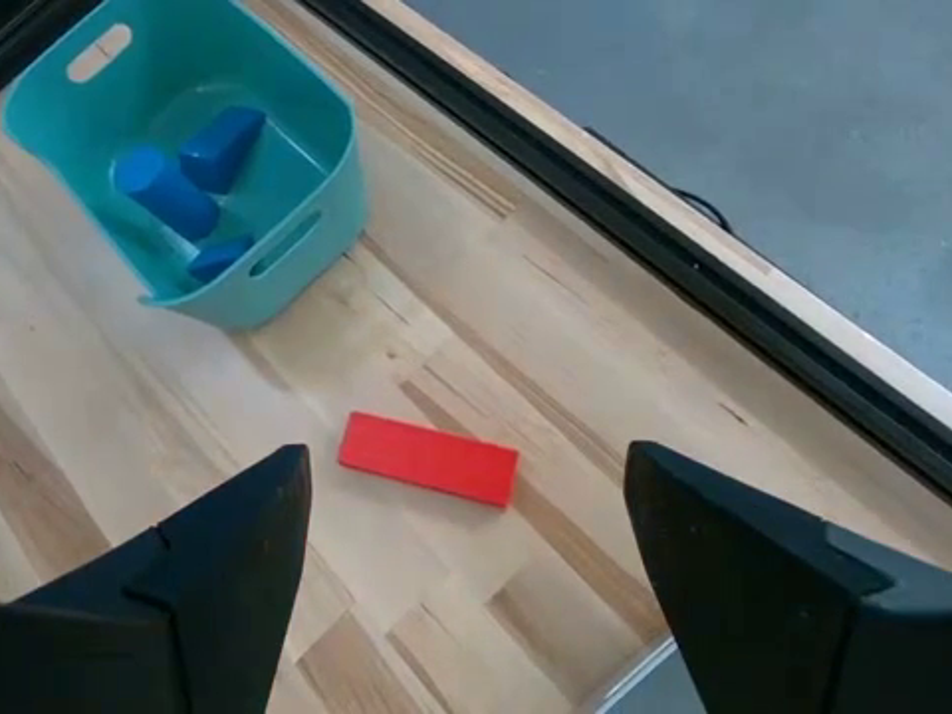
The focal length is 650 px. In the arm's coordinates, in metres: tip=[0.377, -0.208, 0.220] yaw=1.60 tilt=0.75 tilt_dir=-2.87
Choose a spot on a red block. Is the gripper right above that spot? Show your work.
Red block: at (435, 459)
Where the gripper would land: (540, 556)
Error right in the image ≈ -0.048 m
Error up in the image ≈ 0.046 m
Image right, in the arm's axes = (cos(yaw), sin(yaw)) = (cos(1.60), sin(1.60)) = (-0.029, 1.000)
Image up, in the arm's axes = (-sin(yaw), cos(yaw)) = (-1.000, -0.029)
Move = error right × image right + error up × image up = -0.048 × (-0.029, 1.000) + 0.046 × (-1.000, -0.029) = (-0.045, -0.049) m
Goal = tip + move = (0.377, -0.208) + (-0.045, -0.049) = (0.332, -0.257) m
Distance to move = √((-0.045)² + (-0.049)²) = 0.067 m
Lined up (within 0.02 m)? 0.067 ≥ 0.02, so no
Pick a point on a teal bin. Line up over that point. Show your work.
Teal bin: at (201, 62)
Where the gripper would land: (540, 556)
Error right in the image ≈ -0.201 m
Error up in the image ≈ 0.318 m
Image right, in the arm's axes = (cos(yaw), sin(yaw)) = (cos(1.60), sin(1.60)) = (-0.029, 1.000)
Image up, in the arm's axes = (-sin(yaw), cos(yaw)) = (-1.000, -0.029)
Move = error right × image right + error up × image up = -0.201 × (-0.029, 1.000) + 0.318 × (-1.000, -0.029) = (-0.312, -0.210) m
Goal = tip + move = (0.377, -0.208) + (-0.312, -0.210) = (0.065, -0.418) m
Distance to move = √((-0.312)² + (-0.210)²) = 0.376 m
Already lined up (within 0.02 m)? 0.376 ≥ 0.02, so no
